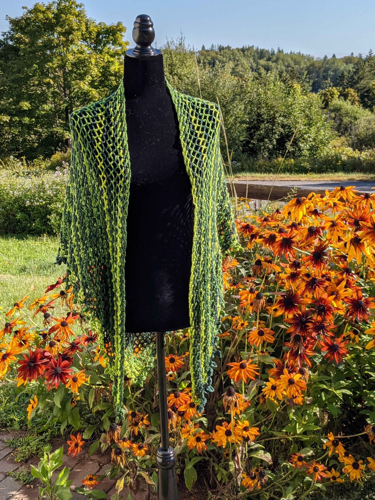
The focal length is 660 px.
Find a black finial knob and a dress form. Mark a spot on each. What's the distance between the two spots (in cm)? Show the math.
Black finial knob: pixel (143, 38), depth ≈ 164.9 cm
Dress form: pixel (156, 204), depth ≈ 163.8 cm
Gap across the image ≈ 41.6 cm
Depth gap = 164.9 − 163.8 = 1.1 cm
Straight-line distance = √(gap across the image² + depth gap²) = √(41.6² + 1.1²) = 41.6 cm
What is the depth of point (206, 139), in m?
1.720
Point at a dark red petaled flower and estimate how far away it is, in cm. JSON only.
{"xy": [57, 372], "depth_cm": 192.1}
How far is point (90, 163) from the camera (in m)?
1.651
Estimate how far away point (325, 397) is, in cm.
197.1
